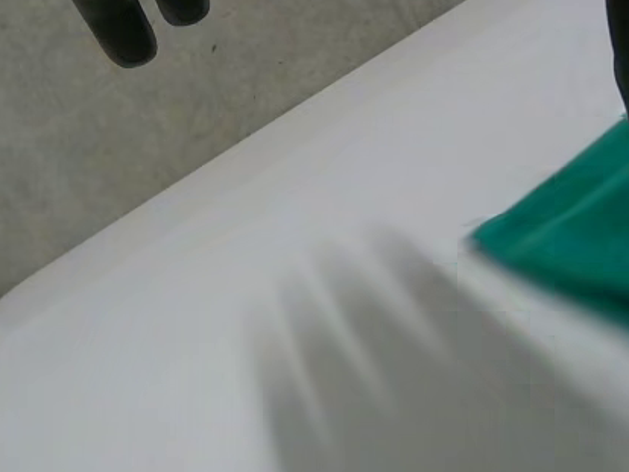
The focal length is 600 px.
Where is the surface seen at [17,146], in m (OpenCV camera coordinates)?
(-0.302, -0.092, 0.625)

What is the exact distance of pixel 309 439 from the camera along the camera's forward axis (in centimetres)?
22.5

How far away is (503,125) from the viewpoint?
1.169 feet

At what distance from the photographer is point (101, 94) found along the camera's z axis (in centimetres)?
62.4

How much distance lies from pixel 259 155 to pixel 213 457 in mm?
381

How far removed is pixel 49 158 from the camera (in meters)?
0.636

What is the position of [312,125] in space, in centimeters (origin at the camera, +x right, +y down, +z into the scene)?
(-0.2, -10.8, 57.7)

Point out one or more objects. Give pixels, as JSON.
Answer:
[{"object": "towel", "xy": [587, 258]}]

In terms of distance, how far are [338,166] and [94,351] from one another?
0.209m

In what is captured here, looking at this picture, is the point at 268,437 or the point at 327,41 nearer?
the point at 268,437

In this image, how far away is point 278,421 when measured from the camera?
243 millimetres

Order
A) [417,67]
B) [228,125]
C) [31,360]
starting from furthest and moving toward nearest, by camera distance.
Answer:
1. [228,125]
2. [417,67]
3. [31,360]

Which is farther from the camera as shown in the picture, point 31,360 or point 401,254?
point 31,360

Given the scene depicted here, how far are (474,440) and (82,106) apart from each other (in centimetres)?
56.1

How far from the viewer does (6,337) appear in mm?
531

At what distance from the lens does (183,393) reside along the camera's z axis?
296 millimetres

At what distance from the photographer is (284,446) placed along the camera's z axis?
0.751ft

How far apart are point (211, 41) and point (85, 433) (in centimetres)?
43.6
